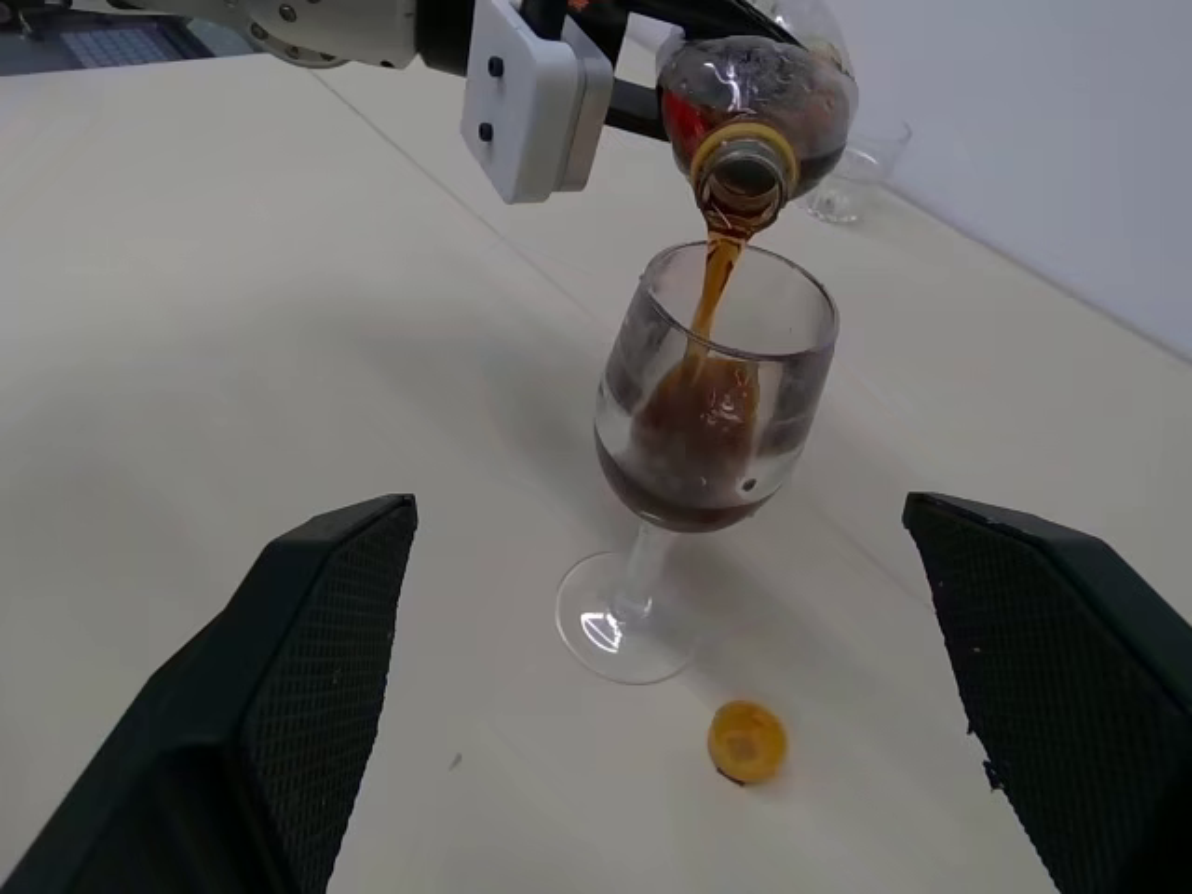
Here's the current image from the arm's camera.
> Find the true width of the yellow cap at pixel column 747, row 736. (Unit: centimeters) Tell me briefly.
The yellow cap at pixel column 747, row 736 measures 2.9 cm across.
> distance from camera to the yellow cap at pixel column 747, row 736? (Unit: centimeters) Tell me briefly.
The yellow cap at pixel column 747, row 736 lies at roughly 28.9 cm from the camera.
